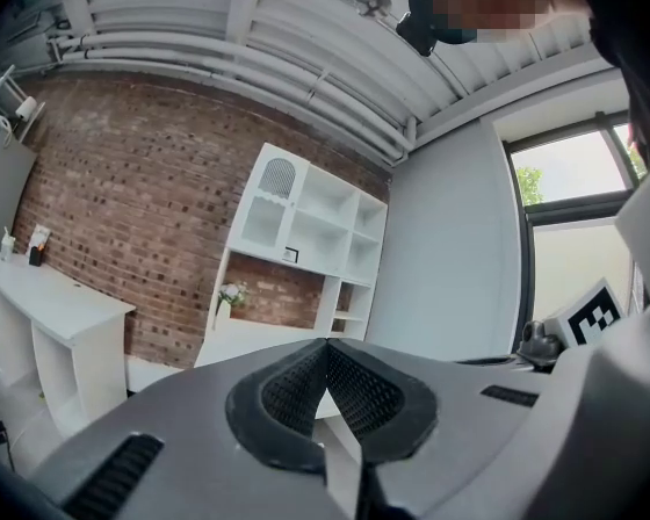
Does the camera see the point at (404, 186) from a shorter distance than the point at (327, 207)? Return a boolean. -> False
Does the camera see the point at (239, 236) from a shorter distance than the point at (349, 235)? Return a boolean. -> True
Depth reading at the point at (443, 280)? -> 107.4 centimeters
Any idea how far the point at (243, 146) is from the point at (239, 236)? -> 78.4 centimeters
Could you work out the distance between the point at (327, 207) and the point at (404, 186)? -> 86.5 centimeters
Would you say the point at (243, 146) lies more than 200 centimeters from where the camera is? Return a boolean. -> False
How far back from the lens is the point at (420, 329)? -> 113.5 centimeters
